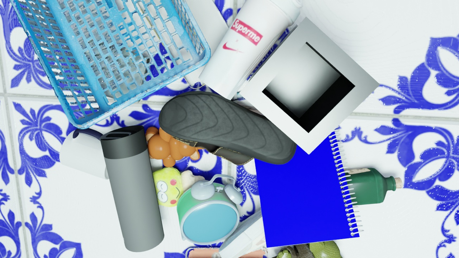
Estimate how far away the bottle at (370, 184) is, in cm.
64.0
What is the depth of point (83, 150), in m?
0.637
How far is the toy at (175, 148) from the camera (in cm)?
67.6
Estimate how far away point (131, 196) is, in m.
0.613
